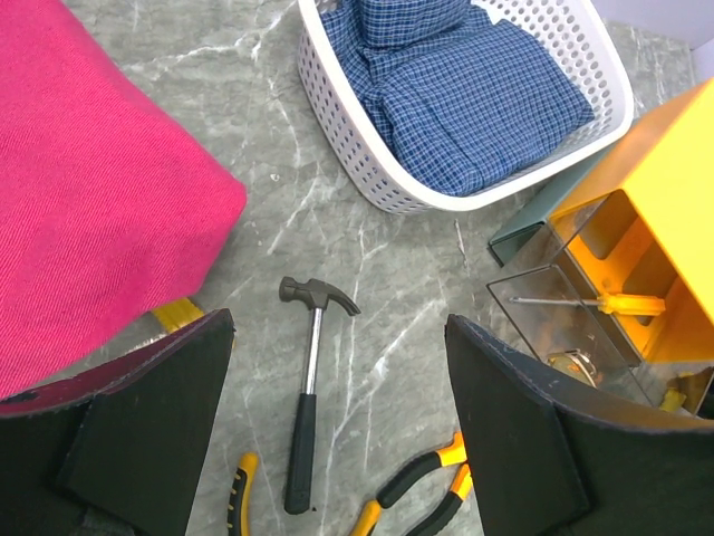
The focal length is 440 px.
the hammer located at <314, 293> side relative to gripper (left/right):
left
